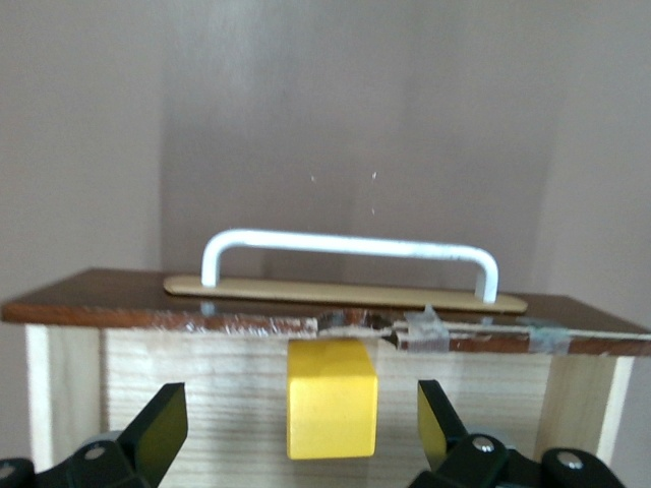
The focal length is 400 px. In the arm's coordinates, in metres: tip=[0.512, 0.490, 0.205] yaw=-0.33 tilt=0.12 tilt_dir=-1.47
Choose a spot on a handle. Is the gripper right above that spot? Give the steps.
Handle: pixel (238, 238)
Where the gripper would land: (302, 261)
Gap right in the image ≈ -0.032 m
Gap up in the image ≈ 0.053 m
Image right, in the arm's axes = (cos(yaw), sin(yaw)) = (cos(-0.33), sin(-0.33)) = (0.946, -0.324)
Image up, in the arm's axes = (-sin(yaw), cos(yaw)) = (0.324, 0.946)
Move = gap right × image right + gap up × image up = -0.032 × (0.946, -0.324) + 0.053 × (0.324, 0.946) = (-0.013, 0.061) m
Target = tip + move = (0.512, 0.490) + (-0.013, 0.061) = (0.499, 0.551) m
Length of the move = √((-0.013)² + 0.061²) = 0.062 m
Lined up (within 0.02 m)? 0.062 ≥ 0.02, so no
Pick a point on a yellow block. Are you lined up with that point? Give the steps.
Yellow block: pixel (331, 373)
Where the gripper would land: (302, 261)
Gap right in the image ≈ 0.015 m
Gap up in the image ≈ -0.019 m
Image right, in the arm's axes = (cos(yaw), sin(yaw)) = (cos(-0.33), sin(-0.33)) = (0.946, -0.324)
Image up, in the arm's axes = (-sin(yaw), cos(yaw)) = (0.324, 0.946)
Move = gap right × image right + gap up × image up = 0.015 × (0.946, -0.324) + (-0.019) × (0.324, 0.946) = (0.008, -0.023) m
Target = tip + move = (0.512, 0.490) + (0.008, -0.023) = (0.520, 0.467) m
Length of the move = √(0.008² + (-0.023)²) = 0.024 m
Lined up (within 0.02 m)? 0.024 ≥ 0.02, so no
